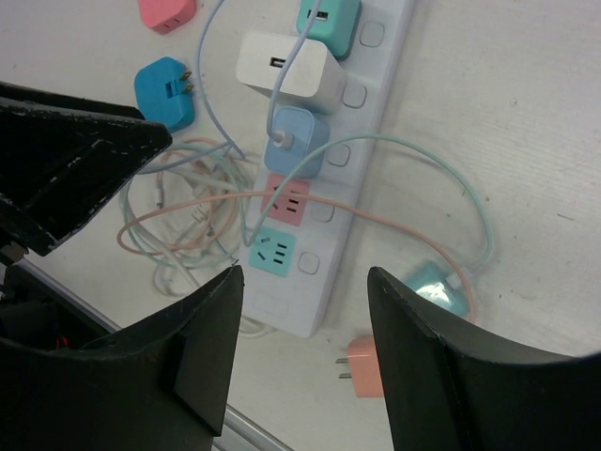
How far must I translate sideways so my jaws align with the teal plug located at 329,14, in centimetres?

right: 1.3 centimetres

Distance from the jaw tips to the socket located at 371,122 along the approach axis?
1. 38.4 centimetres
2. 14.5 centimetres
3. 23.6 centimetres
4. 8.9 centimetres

2.

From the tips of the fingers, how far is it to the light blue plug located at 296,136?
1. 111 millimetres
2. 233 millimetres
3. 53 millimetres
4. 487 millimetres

1.

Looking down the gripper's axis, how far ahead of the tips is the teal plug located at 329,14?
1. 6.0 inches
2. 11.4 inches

1.

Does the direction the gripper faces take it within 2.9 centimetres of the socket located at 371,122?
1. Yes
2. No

2.

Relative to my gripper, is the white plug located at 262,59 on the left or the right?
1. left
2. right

1.

